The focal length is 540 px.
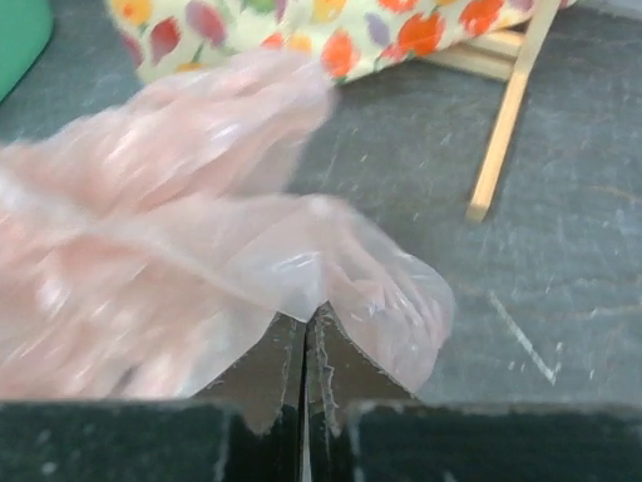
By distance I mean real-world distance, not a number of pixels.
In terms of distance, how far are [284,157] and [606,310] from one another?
279 millimetres

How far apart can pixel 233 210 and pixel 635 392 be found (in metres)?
0.297

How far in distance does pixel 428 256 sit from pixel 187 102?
0.241 meters

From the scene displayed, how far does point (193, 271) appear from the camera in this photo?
0.185m

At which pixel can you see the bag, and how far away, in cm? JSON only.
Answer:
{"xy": [70, 281], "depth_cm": 18.4}

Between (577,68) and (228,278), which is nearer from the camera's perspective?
(228,278)

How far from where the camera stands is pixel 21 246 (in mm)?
181

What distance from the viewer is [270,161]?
0.192 meters

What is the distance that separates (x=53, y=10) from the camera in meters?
0.505

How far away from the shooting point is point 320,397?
7.9cm

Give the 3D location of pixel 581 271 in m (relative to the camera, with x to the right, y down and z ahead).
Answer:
(0.180, 0.021, 0.378)

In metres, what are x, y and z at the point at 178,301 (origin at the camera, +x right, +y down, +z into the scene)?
(-0.050, 0.021, 0.188)

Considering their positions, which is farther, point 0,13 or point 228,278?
point 0,13

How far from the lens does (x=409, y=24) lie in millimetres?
390

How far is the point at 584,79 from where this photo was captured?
44.7 centimetres

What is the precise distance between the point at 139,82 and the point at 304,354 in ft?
1.405

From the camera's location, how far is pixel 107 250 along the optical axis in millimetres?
185

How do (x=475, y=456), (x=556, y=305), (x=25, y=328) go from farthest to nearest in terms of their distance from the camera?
(x=556, y=305) > (x=25, y=328) > (x=475, y=456)
